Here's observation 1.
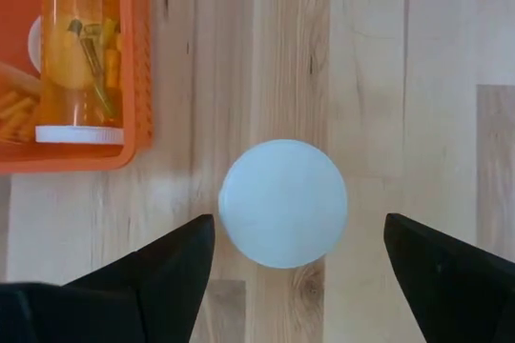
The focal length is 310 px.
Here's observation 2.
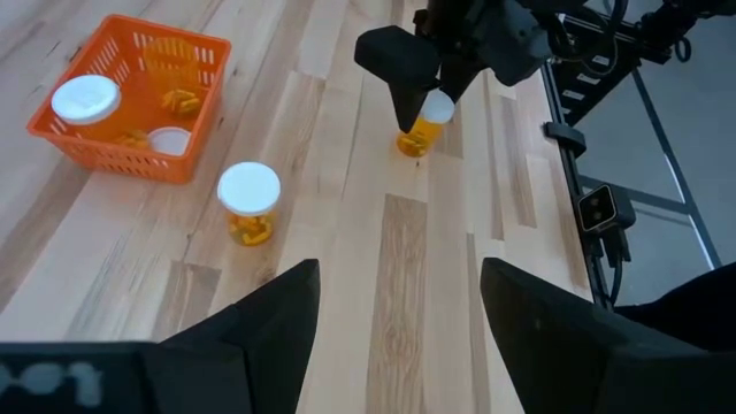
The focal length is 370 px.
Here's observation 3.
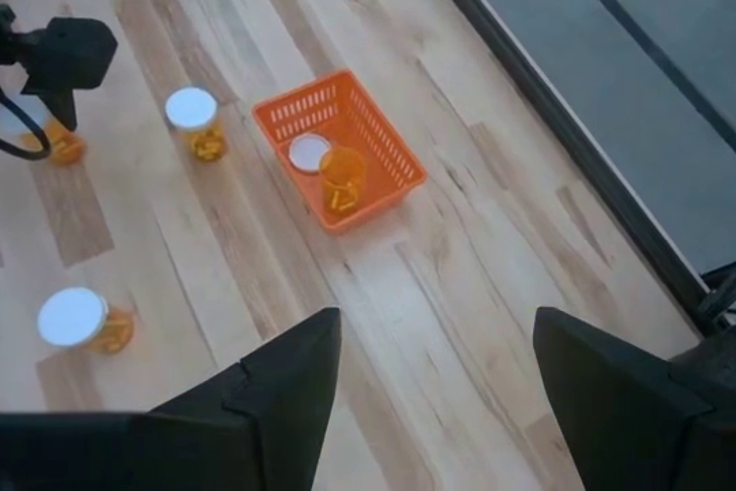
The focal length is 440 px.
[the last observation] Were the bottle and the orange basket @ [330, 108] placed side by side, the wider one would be the orange basket.
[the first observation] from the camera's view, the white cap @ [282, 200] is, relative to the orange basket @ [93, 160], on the right.
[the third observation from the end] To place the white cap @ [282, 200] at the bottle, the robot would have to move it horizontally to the left in the image.
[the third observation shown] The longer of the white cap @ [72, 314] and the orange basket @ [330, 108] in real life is the orange basket.
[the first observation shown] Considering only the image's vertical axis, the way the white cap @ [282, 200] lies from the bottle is down.
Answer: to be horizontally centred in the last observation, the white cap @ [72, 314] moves right.
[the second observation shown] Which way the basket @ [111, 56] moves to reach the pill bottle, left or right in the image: right.
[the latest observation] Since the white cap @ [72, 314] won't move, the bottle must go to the left in the image to meet it.
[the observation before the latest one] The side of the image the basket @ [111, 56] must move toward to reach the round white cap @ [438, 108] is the right.
